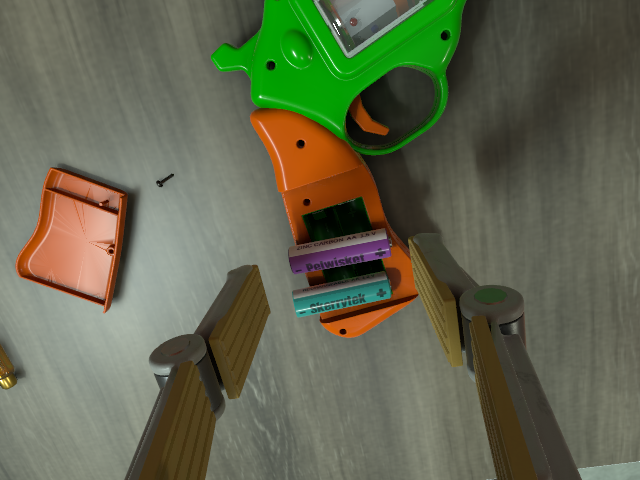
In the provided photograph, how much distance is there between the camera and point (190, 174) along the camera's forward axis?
23.7 cm

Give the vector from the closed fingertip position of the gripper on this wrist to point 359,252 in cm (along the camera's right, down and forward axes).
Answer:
(1.2, -1.6, 3.4)

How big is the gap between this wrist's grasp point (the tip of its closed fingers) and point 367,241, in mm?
43

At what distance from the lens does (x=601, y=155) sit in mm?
223

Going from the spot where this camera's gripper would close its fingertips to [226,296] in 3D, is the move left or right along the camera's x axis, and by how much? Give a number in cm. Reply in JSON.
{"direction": "left", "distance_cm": 4.1}

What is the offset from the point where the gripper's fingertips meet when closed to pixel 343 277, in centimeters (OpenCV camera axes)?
(0.7, -0.1, 6.9)

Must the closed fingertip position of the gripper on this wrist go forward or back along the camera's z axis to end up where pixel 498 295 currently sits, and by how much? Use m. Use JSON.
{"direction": "back", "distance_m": 0.052}

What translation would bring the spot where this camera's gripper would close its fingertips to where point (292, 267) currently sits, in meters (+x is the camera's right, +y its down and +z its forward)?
(-0.020, -0.008, 0.039)

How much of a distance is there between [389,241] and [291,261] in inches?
1.91

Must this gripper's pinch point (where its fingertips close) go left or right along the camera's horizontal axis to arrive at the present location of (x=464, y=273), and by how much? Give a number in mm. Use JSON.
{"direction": "right", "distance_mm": 41}

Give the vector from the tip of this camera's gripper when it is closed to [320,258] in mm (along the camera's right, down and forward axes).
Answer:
(-6, -13, 37)

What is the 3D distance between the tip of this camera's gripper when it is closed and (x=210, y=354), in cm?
5.4

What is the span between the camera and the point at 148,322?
0.270 meters

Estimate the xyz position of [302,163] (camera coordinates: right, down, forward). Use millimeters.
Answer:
(-8, -36, 201)

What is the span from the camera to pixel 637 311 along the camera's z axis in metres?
0.251

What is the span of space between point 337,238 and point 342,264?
0.013 meters

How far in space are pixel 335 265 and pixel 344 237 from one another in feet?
0.047

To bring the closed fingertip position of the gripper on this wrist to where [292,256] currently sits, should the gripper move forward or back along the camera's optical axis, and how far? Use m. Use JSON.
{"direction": "forward", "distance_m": 0.039}

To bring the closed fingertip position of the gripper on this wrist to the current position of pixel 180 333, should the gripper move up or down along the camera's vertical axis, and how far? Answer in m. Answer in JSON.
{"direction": "down", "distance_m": 0.038}

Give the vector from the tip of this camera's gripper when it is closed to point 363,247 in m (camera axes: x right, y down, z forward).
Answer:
(0.014, -0.018, 0.033)
